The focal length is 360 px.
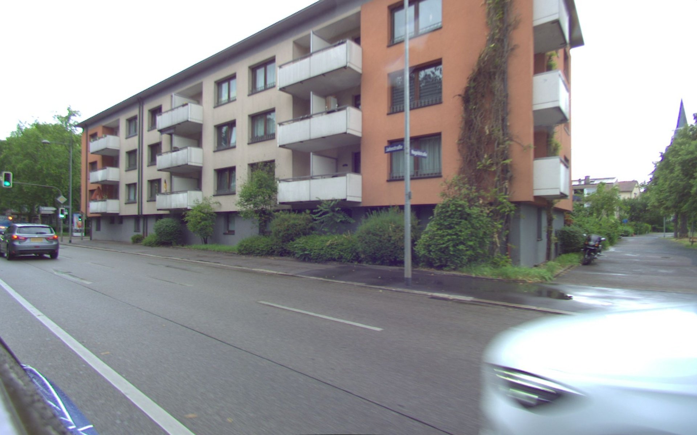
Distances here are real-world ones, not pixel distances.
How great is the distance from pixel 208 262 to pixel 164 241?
1045 cm

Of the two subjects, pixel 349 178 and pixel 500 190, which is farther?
pixel 349 178

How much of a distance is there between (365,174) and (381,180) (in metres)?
0.88

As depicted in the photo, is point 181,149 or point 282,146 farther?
point 181,149

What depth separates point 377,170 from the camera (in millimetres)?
15307

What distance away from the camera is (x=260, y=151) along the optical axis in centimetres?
2013

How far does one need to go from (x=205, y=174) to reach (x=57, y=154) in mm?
45044

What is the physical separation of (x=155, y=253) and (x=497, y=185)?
1814cm

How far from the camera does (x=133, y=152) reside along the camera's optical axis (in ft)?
102

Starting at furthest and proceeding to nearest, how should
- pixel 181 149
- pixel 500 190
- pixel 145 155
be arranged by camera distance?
pixel 145 155, pixel 181 149, pixel 500 190

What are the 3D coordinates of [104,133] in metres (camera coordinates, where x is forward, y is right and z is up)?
(35.13, -23.19, 7.82)

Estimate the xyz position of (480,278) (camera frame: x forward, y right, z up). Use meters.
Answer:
(10.55, 4.02, -1.77)

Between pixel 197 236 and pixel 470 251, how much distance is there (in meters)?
16.8

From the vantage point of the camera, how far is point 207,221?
22440mm

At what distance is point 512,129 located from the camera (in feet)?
39.4

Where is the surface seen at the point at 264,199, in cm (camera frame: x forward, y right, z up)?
(1807, -390, 81)

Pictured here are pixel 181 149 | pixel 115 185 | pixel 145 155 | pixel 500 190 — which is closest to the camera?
pixel 500 190

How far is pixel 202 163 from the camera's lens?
23.8 metres

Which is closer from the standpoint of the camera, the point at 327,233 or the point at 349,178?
the point at 349,178

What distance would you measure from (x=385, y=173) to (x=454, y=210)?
4545 millimetres

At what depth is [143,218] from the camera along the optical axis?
29442 mm

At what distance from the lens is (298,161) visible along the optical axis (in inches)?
744

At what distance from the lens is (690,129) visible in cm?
3086
